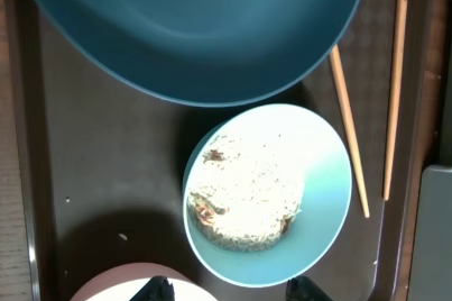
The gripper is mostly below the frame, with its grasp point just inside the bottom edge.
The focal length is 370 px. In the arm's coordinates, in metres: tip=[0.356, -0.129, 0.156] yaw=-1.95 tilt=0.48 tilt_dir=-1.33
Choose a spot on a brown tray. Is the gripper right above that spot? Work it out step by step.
Brown tray: at (108, 138)
Going straight down, the gripper lands at: (130, 175)
Gap right in the picture ≈ -0.013 m
Gap up in the picture ≈ 0.025 m
Picture right, in the arm's axes = (cos(yaw), sin(yaw)) = (cos(-1.95), sin(-1.95)) = (-0.370, -0.929)
Picture up, in the arm's axes = (-sin(yaw), cos(yaw)) = (0.929, -0.370)
Move = gap right * picture right + gap up * picture up = -0.013 * (-0.370, -0.929) + 0.025 * (0.929, -0.370) = (0.028, 0.003) m
Goal = tip + move = (0.356, -0.129) + (0.028, 0.003) = (0.384, -0.126) m
Length of the move = sqrt(0.028^2 + 0.003^2) = 0.028 m
Lined up (within 0.02 m)? 0.028 >= 0.02, so no
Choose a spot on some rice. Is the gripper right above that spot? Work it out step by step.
Rice: at (248, 183)
Going straight down, the gripper lands at: (130, 175)
Gap right in the picture ≈ 0.080 m
Gap up in the picture ≈ -0.009 m
Picture right, in the arm's axes = (cos(yaw), sin(yaw)) = (cos(-1.95), sin(-1.95)) = (-0.370, -0.929)
Picture up, in the arm's axes = (-sin(yaw), cos(yaw)) = (0.929, -0.370)
Move = gap right * picture right + gap up * picture up = 0.080 * (-0.370, -0.929) + (-0.009) * (0.929, -0.370) = (-0.038, -0.071) m
Goal = tip + move = (0.356, -0.129) + (-0.038, -0.071) = (0.318, -0.200) m
Length of the move = sqrt((-0.038)^2 + (-0.071)^2) = 0.081 m
Lined up (within 0.02 m)? 0.081 >= 0.02, so no
